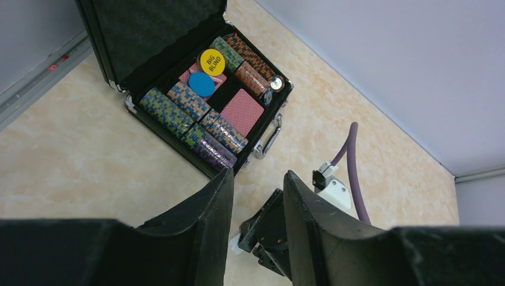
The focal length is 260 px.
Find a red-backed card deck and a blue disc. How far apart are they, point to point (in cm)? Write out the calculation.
Red-backed card deck: pixel (242, 112), depth ≈ 50.0 cm
Blue disc: pixel (201, 83), depth ≈ 47.0 cm
Gap in the image plane ≈ 8.9 cm
Depth gap = 50.0 - 47.0 = 3.0 cm
Distance = √(gap in the image plane² + depth gap²) = √(8.9² + 3.0²) = 9.4 cm
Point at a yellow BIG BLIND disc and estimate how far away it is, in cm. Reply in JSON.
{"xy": [212, 61], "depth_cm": 48.7}
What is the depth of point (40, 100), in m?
0.351
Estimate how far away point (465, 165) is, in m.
0.936
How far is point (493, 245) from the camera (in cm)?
3.2
